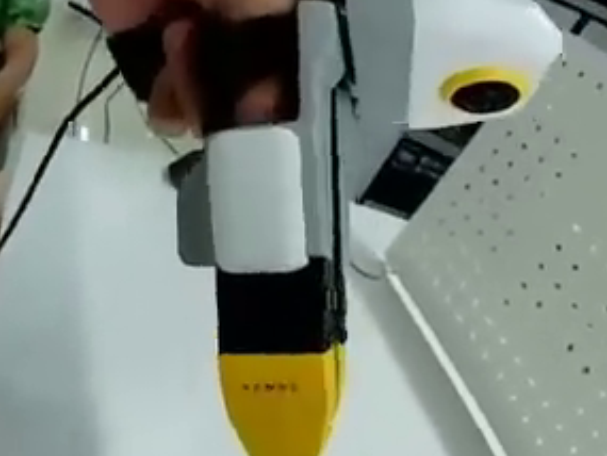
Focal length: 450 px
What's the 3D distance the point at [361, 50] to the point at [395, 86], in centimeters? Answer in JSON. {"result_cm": 2.2}
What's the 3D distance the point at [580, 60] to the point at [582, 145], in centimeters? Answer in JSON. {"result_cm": 10.0}
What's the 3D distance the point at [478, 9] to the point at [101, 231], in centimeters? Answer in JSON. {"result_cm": 33.7}
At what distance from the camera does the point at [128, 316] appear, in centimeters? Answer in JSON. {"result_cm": 29.8}
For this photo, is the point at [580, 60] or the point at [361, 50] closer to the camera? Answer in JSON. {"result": "point at [361, 50]"}
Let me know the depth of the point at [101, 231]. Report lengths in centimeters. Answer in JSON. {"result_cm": 35.8}
